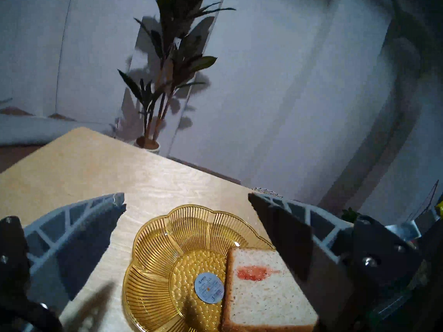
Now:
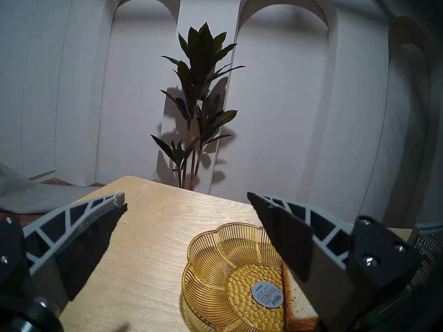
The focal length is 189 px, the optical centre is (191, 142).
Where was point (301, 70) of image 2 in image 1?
[292, 29]
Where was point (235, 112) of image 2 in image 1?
[214, 59]
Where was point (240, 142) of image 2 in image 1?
[213, 92]
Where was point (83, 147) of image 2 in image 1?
[42, 74]
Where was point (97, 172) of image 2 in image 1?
[57, 102]
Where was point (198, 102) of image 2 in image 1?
[176, 40]
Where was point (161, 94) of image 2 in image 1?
[134, 22]
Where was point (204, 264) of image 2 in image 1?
[151, 250]
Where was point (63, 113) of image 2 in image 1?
[23, 35]
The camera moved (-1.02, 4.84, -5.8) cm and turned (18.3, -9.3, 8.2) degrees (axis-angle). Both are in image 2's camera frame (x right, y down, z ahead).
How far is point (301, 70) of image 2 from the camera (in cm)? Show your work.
In image 1: (292, 29)
Lens distortion: too large to triangulate
Estimated depth: about 149.3 cm
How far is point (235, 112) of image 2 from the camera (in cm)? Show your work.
In image 1: (214, 59)
Lens distortion: small
Without the rotation = (214, 59) rotated by (-18.3, 9.3, -8.2) degrees = (235, 118)
Disparity in y = 118 - 112 = 6 px, too small to triangulate
Estimated depth: about 139.4 cm
